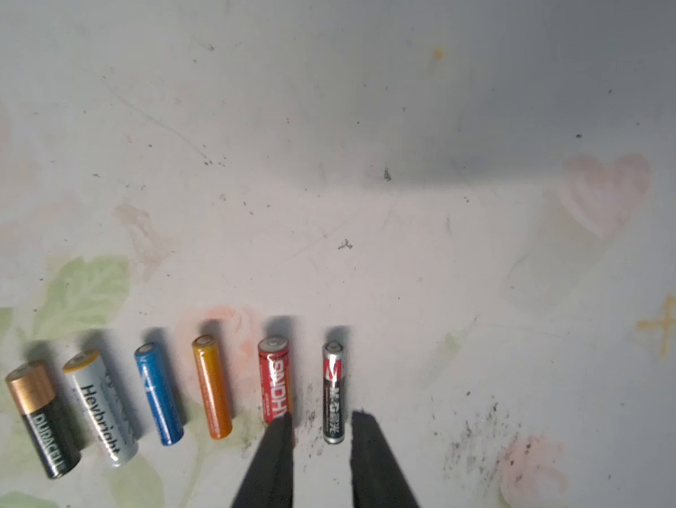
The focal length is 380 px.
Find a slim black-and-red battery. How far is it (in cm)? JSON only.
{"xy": [332, 351], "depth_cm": 16.4}
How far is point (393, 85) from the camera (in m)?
0.149
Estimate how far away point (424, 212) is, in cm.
15.9
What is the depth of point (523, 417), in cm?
17.8
